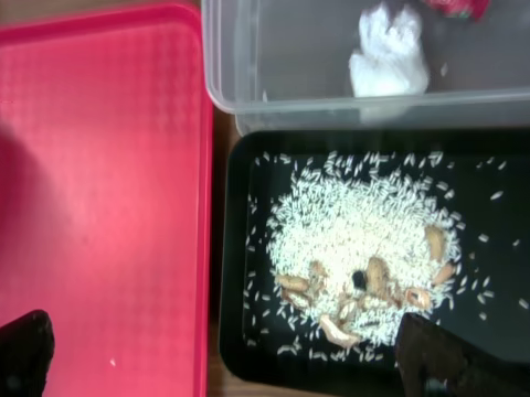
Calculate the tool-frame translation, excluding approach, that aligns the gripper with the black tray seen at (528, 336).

213 millimetres right / 121 millimetres down.

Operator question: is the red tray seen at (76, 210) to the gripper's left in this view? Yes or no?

Yes.

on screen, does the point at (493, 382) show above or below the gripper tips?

Below.

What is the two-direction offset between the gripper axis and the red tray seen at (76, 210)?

146 millimetres left / 85 millimetres down.

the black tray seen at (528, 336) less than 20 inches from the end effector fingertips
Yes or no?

Yes.

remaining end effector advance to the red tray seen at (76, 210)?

240 millimetres.

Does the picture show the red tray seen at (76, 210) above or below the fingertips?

Above.

